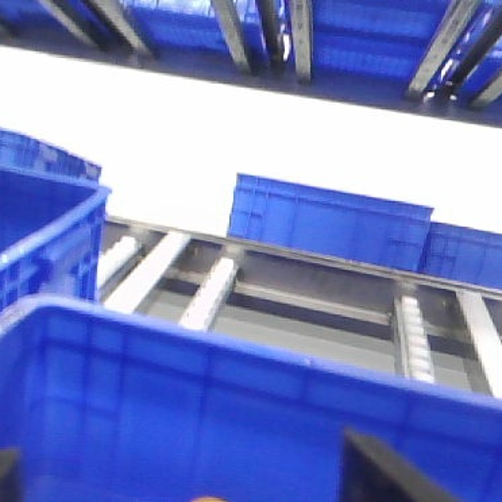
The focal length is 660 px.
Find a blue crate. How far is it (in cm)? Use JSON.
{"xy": [311, 219], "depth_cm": 148.6}
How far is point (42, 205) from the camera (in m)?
0.817
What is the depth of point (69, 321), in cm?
49.3
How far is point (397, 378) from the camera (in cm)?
45.6
